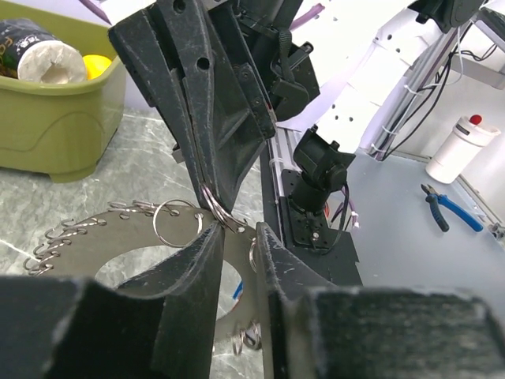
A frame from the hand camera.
Input: Sideways move to line up with the green bin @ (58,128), please. Tell me briefly.
Output: For the green bin: 24.9cm left.
Input: How far past the fingertips, in the pointing direction, is the green bin? Tell me briefly.
Output: Approx. 23.3cm.
